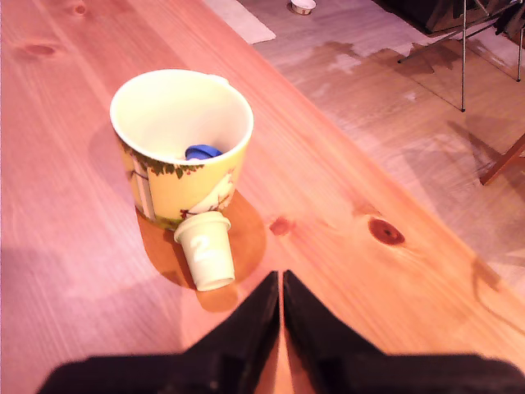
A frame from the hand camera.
Along whichever side is longest, how long is the pale cream coffee capsule (metres)? Roughly is fine. Number only.

0.05

Judging by the image, how wide do you think the yellow-green coffee cup is (metres)? Roughly is fine. Number only.

0.08

hey which is further back, the wooden desk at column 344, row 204 or the pale cream coffee capsule

wooden desk

